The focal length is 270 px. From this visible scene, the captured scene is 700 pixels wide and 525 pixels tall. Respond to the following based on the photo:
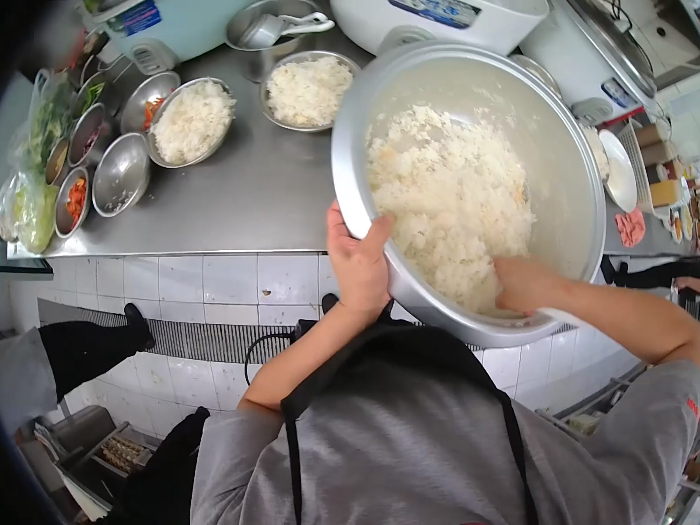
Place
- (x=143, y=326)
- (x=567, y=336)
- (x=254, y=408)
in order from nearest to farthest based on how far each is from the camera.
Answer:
(x=254, y=408) < (x=143, y=326) < (x=567, y=336)

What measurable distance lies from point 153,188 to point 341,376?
477 millimetres

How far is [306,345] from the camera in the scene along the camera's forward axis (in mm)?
275

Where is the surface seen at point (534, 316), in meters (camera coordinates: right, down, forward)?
(0.233, 0.071, 0.280)

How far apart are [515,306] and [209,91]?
1.815 feet

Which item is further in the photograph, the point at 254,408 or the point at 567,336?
the point at 567,336

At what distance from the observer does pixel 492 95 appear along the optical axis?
1.227ft

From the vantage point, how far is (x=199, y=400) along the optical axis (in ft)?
3.800

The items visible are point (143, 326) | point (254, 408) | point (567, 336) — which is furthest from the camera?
point (567, 336)

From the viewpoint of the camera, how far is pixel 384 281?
0.825 feet

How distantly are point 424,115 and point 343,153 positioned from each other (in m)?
0.260

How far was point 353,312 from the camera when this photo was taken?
25.6cm

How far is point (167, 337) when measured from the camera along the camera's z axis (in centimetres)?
119.9

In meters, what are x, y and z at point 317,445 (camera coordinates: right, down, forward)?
(-0.030, 0.145, 0.177)

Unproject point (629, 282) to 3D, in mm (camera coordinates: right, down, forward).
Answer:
(2556, 206, 1461)

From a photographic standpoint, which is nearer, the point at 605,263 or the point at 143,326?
the point at 143,326

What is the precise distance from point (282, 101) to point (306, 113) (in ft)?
0.179

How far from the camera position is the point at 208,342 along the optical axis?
3.993 ft

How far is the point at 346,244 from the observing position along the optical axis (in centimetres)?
25.4

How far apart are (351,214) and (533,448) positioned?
0.864 feet

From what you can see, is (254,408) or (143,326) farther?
(143,326)

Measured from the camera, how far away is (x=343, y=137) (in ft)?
0.865

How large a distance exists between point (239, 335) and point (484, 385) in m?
1.264
